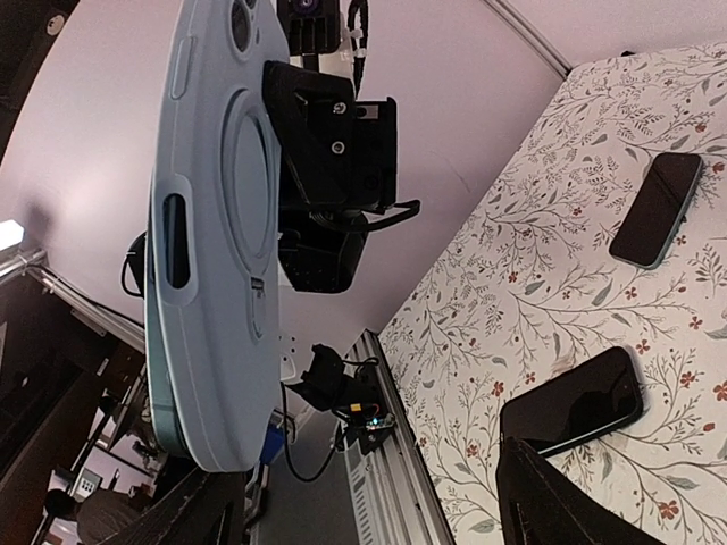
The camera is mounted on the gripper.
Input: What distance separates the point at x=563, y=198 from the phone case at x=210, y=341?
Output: approximately 52.8 cm
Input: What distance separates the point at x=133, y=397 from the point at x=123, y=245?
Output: approximately 43.7 cm
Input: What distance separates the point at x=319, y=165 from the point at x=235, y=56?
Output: approximately 7.3 cm
